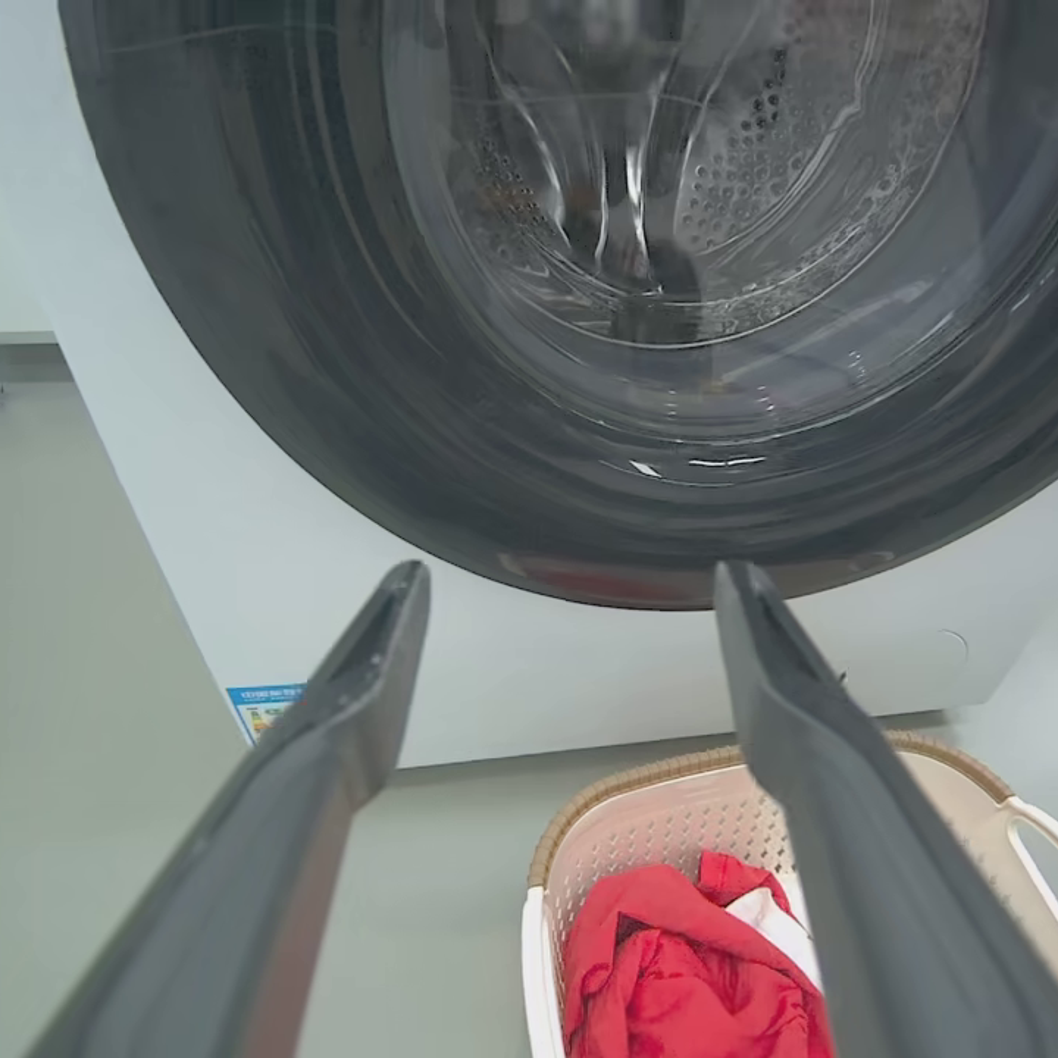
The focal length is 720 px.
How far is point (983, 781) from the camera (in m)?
0.420
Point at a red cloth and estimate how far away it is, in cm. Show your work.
Pixel: (686, 989)
Edge pixels: (563, 954), (782, 954)
Size in the image = 782 - 563 = 219 px
Real size ≈ 11.8 cm
Distance = focal length · real size / size in the image = 720 · 11.8 / 219 = 38.8 cm
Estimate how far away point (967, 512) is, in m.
0.394
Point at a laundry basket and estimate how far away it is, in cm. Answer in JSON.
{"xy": [686, 805], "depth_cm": 45.1}
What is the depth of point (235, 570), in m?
0.419
